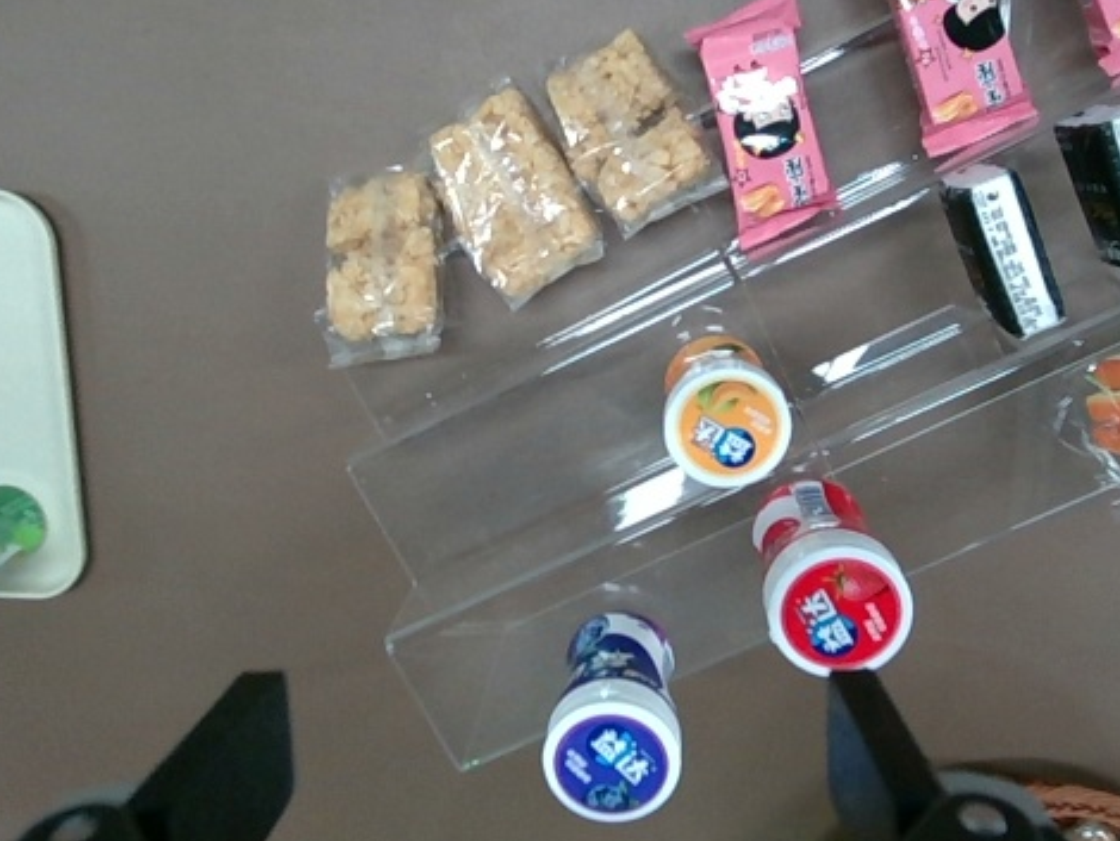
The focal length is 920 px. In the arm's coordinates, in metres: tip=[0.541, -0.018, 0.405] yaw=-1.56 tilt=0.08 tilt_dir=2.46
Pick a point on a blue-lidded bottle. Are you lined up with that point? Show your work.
Blue-lidded bottle: pixel (613, 744)
Spot straight below the gripper: (645, 325)
Error right in the image ≈ -0.007 m
Error up in the image ≈ -0.132 m
Image right, in the arm's axes = (cos(yaw), sin(yaw)) = (cos(-1.56), sin(-1.56)) = (0.011, -1.000)
Image up, in the arm's axes = (-sin(yaw), cos(yaw)) = (1.000, 0.011)
Move = error right · image right + error up · image up = -0.007 · (0.011, -1.000) + (-0.132) · (1.000, 0.011) = (-0.132, 0.006) m
New position = tip + move = (0.541, -0.018) + (-0.132, 0.006) = (0.409, -0.012) m
Distance to move = √((-0.132)² + 0.006²) = 0.132 m
Lined up (within 0.02 m)? 0.132 ≥ 0.02, so no
